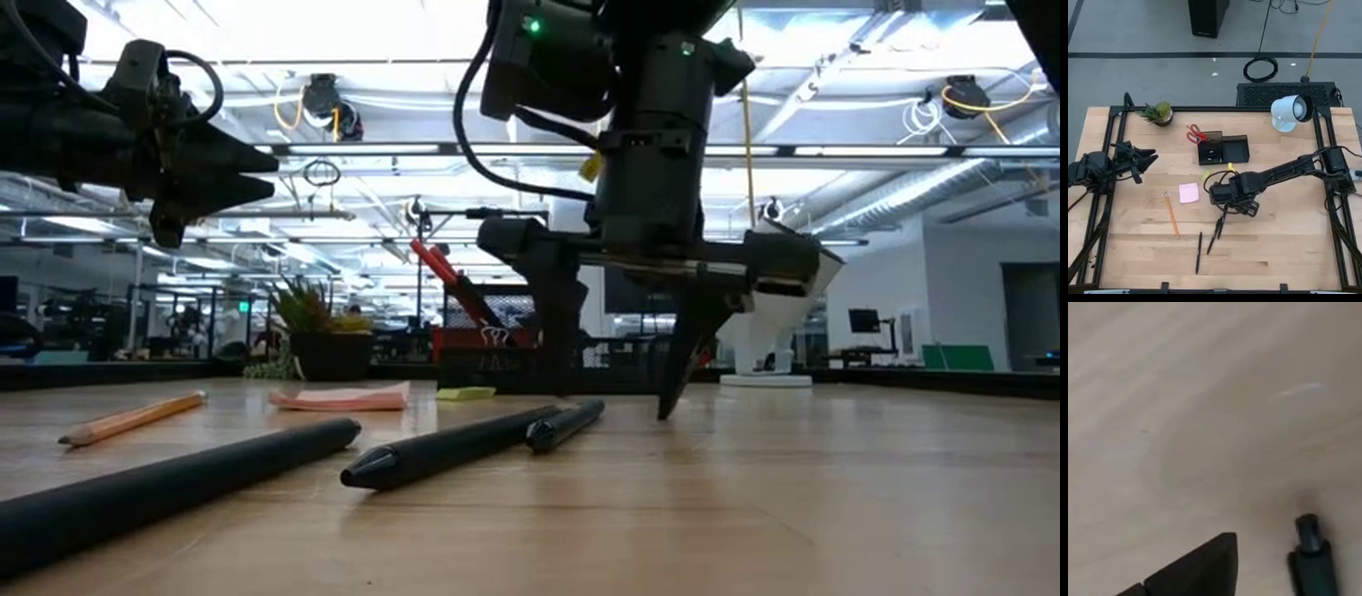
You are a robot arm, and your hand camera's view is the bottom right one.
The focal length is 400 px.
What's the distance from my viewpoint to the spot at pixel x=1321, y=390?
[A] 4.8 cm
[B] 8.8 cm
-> B
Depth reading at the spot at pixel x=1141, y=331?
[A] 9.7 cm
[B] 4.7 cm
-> A
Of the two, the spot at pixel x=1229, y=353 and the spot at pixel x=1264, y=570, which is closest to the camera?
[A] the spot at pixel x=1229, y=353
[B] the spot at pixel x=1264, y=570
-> A
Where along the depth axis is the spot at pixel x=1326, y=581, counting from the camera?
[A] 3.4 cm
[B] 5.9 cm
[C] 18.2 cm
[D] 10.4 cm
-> D
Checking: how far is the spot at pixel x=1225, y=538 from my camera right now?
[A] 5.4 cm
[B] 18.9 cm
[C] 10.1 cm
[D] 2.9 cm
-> C
